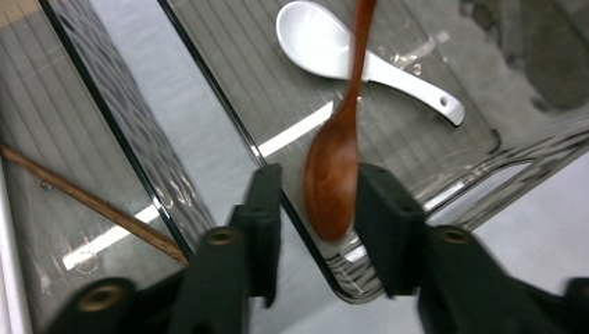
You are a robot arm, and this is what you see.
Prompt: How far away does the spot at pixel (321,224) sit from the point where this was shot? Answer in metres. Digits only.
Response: 0.182

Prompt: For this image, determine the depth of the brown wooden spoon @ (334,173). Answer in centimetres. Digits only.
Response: 18.2

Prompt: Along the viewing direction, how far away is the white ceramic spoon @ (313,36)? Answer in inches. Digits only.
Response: 7.3

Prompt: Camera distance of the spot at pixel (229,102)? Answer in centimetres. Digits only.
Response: 19.8

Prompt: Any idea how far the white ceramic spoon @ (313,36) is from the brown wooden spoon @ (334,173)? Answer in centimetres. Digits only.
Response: 8.5

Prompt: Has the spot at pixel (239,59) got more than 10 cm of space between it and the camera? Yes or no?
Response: Yes

